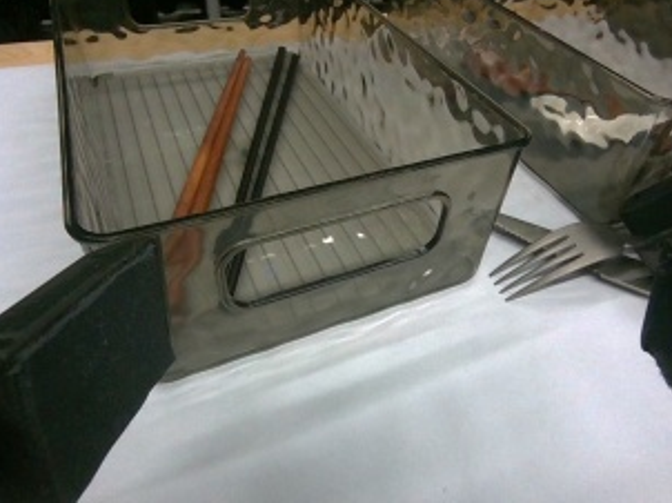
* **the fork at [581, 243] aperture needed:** 0.021 metres
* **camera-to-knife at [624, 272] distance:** 0.231 metres
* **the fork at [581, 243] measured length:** 0.061 metres
